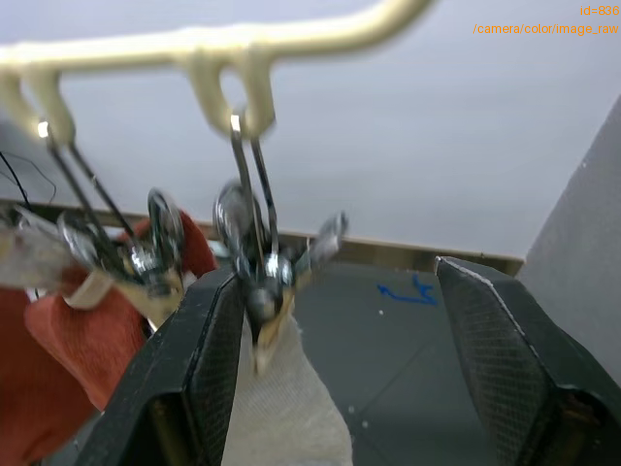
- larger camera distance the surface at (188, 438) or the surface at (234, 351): the surface at (234, 351)
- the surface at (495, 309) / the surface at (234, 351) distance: 0.055 m
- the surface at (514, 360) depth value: 0.067 m
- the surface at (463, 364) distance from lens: 0.092 m
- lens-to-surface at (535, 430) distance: 0.063 m
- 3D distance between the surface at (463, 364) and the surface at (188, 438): 0.065 m
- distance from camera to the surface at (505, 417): 0.070 m
